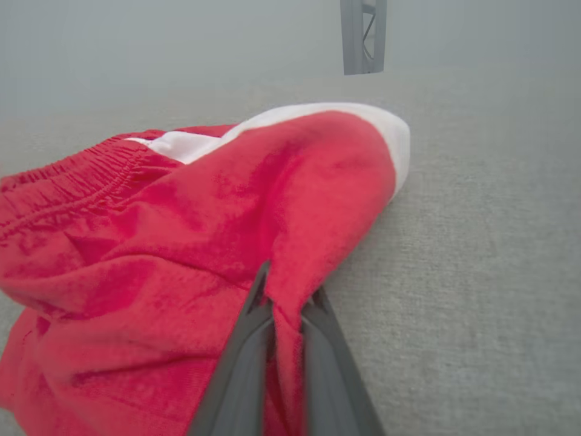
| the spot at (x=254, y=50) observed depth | 22.5 inches |
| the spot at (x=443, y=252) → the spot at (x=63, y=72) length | 33.3 inches |
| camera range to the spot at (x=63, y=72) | 25.9 inches |
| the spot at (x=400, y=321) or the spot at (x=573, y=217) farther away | The spot at (x=573, y=217) |
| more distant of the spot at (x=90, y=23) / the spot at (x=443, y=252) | The spot at (x=90, y=23) |
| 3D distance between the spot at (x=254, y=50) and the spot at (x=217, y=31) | 2.8 inches |
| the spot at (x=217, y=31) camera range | 21.9 inches |
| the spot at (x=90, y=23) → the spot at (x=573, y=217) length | 30.3 inches |
